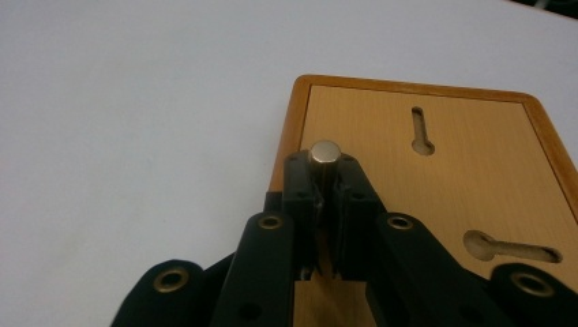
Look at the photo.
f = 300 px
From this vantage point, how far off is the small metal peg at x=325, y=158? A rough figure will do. roughly 0.09 m
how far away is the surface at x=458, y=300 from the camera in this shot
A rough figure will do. roughly 0.05 m
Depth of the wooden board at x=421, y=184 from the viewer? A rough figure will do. roughly 0.10 m
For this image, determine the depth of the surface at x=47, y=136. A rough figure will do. roughly 0.17 m
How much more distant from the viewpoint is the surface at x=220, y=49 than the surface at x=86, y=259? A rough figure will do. roughly 0.09 m
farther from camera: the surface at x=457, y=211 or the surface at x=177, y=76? the surface at x=177, y=76
